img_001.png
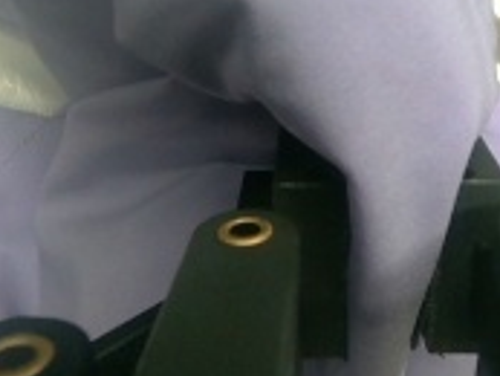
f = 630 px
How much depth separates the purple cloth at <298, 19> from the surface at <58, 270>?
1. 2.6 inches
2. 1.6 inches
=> 1
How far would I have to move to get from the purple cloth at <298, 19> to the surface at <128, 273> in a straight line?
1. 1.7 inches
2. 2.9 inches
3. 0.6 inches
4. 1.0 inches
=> 2
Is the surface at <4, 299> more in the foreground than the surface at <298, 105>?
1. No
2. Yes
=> 1
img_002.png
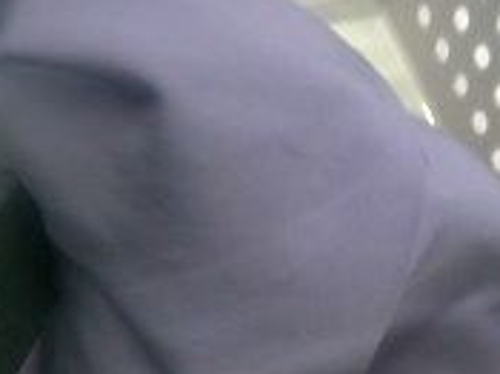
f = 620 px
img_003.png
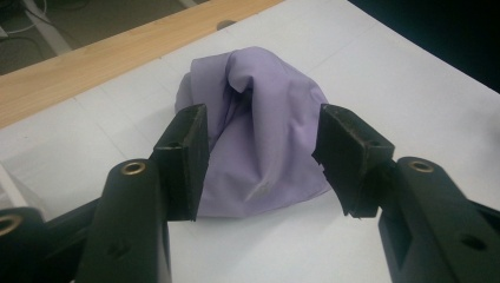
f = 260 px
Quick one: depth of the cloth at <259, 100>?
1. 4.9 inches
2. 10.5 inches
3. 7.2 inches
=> 3
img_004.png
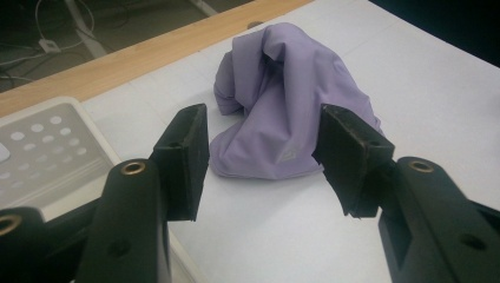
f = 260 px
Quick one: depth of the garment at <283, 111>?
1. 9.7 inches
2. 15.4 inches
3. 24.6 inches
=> 1
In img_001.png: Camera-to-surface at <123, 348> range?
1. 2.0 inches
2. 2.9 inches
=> 2
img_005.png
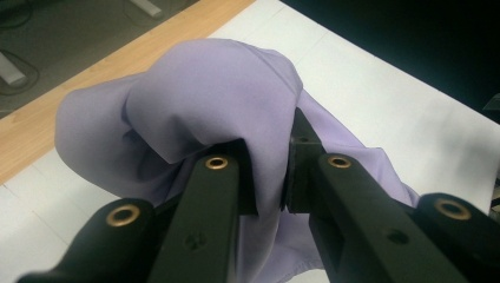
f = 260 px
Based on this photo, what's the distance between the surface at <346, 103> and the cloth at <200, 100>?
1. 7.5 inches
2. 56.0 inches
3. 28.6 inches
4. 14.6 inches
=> 4
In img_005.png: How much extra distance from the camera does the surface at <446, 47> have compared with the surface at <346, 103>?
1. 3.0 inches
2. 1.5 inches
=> 1
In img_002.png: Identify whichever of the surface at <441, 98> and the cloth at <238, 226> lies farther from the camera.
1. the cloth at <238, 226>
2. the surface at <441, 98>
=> 2
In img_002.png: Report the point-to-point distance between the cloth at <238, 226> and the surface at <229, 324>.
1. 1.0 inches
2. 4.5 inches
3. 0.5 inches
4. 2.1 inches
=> 3
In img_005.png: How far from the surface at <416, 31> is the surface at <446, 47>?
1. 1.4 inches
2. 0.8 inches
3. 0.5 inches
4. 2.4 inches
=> 4
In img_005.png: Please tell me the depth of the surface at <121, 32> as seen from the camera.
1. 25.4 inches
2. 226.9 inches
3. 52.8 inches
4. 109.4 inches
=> 3
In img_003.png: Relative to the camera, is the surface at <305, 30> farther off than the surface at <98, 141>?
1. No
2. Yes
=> 2
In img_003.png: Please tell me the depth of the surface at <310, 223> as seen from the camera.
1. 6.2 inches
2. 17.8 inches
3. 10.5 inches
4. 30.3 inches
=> 3
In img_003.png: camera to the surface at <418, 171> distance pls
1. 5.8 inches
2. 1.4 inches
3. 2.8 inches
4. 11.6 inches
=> 3
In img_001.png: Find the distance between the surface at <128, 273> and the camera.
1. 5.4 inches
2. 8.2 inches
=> 1
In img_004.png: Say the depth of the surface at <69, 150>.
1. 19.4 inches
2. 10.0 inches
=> 2
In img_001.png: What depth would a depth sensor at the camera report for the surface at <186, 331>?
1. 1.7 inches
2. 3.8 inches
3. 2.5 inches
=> 3
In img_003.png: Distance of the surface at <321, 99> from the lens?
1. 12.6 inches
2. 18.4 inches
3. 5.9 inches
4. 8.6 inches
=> 4
